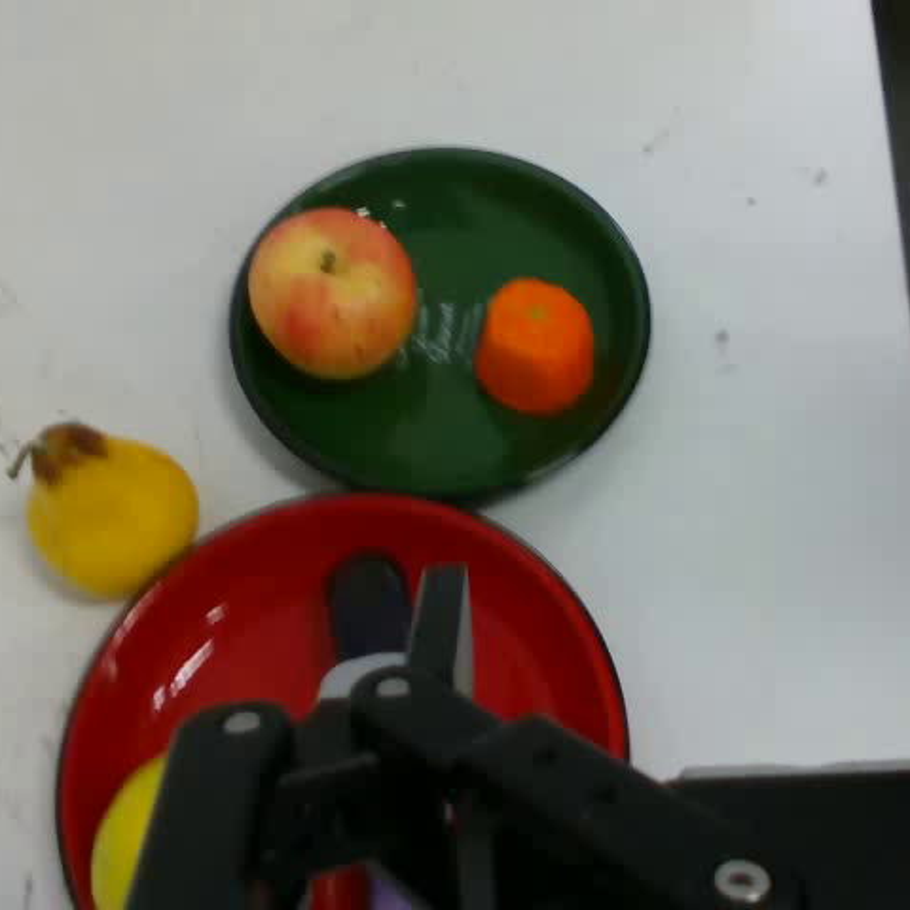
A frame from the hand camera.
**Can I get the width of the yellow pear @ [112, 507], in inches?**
3.1 inches

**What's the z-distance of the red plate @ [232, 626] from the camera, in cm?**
54.0 centimetres

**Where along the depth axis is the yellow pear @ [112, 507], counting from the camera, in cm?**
50.8 centimetres

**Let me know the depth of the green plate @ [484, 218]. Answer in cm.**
65.7 centimetres

